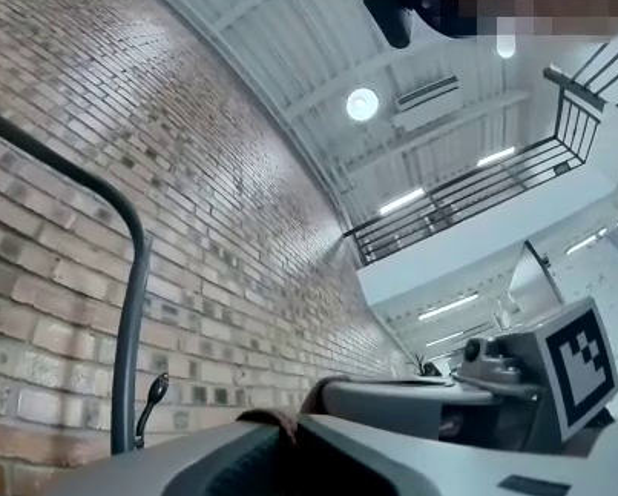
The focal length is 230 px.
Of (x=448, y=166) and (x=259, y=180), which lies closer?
(x=259, y=180)

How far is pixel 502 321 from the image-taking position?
9.688 ft

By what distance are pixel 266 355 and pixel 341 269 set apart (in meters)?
1.923

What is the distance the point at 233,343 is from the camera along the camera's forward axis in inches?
25.03

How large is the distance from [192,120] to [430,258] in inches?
127.49

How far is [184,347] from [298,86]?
4.648m

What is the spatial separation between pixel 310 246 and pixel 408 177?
16.046 feet

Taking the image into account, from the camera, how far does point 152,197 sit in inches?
24.57

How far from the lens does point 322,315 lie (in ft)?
4.638

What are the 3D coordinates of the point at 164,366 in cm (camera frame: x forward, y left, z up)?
(40.7, 31.9, -25.0)

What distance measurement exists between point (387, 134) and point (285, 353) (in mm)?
5299

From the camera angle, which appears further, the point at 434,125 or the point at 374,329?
the point at 434,125

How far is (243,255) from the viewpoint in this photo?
0.924 meters

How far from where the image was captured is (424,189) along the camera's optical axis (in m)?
6.074

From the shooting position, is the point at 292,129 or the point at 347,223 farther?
the point at 347,223

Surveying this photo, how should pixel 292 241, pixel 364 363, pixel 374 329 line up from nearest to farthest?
pixel 292 241 → pixel 364 363 → pixel 374 329

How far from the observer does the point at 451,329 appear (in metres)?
5.805

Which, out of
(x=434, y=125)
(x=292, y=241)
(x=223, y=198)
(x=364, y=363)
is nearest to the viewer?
(x=223, y=198)

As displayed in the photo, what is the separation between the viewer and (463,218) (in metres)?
3.251

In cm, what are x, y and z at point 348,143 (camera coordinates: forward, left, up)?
(491.1, -85.8, 224.6)

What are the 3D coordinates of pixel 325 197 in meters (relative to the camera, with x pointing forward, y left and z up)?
(4.378, -0.316, 0.950)

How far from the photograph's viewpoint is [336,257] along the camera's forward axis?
2.652 m

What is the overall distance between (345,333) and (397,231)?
2.700m
